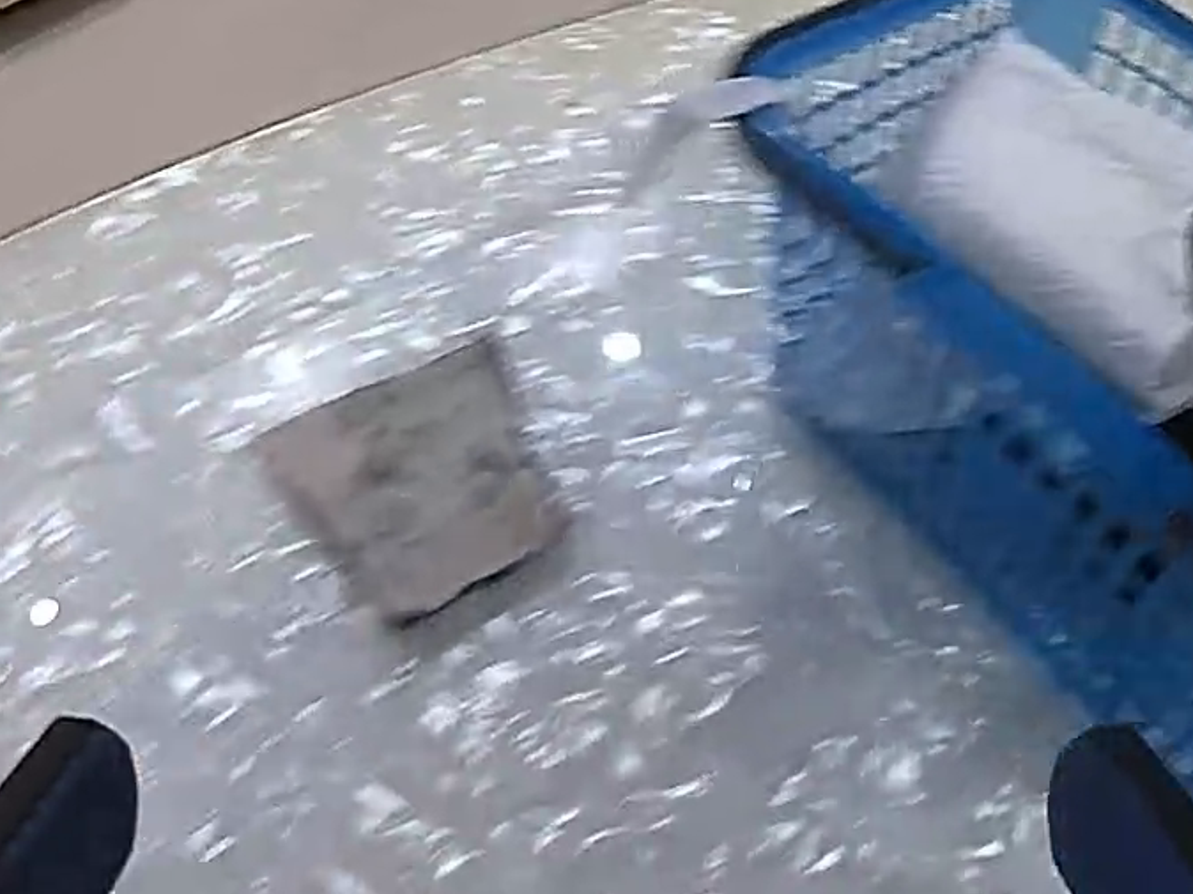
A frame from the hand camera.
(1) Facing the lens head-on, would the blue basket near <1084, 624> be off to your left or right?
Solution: left
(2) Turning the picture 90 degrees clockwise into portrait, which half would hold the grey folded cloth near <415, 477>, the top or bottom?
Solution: top
